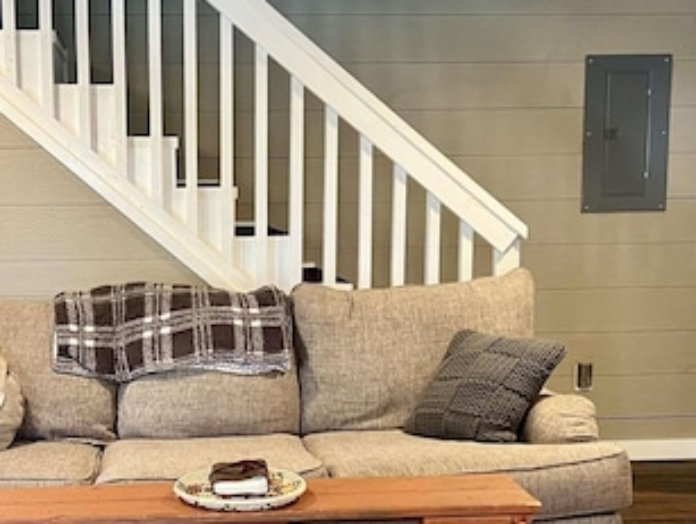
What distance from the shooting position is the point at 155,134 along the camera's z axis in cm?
387

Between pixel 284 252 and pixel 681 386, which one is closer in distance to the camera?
pixel 284 252

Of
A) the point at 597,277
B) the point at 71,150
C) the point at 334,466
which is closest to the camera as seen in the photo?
the point at 334,466

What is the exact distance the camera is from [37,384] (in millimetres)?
3572

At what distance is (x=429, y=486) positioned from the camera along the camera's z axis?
2.76 metres

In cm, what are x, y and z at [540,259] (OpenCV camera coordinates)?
(82, 0, 500)

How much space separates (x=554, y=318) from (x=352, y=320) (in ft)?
4.93

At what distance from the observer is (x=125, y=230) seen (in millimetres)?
3977

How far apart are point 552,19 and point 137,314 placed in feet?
7.47

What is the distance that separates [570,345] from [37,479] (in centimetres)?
273

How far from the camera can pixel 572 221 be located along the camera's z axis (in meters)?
5.00

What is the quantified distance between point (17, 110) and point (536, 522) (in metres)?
2.18

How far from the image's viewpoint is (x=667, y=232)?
509cm

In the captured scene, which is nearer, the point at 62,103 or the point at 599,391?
the point at 62,103

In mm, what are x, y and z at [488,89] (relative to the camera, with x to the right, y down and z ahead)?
(577, -711, 4902)

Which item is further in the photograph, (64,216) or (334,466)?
(64,216)

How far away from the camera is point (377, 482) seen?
9.10 feet

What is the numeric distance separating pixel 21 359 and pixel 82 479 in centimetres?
68

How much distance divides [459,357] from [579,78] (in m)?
1.78

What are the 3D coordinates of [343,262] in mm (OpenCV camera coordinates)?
(-23, 3, 4831)

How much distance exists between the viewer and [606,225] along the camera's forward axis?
16.5ft

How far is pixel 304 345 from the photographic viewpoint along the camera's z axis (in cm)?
379

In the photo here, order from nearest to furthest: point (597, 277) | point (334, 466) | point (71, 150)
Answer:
point (334, 466) < point (71, 150) < point (597, 277)
